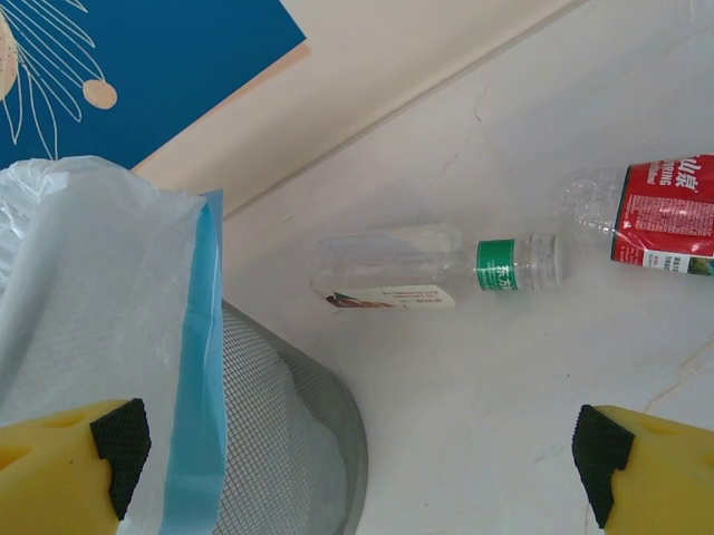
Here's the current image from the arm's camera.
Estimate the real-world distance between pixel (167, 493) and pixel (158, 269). 9.1 cm.
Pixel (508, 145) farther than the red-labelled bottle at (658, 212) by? 14.6 cm.
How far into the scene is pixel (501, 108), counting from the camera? 45.5 cm.
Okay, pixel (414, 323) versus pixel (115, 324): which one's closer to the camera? Pixel (115, 324).
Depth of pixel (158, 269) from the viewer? 19.5 cm.
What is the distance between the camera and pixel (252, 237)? 57.8 cm.
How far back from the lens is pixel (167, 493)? 16.2 cm.
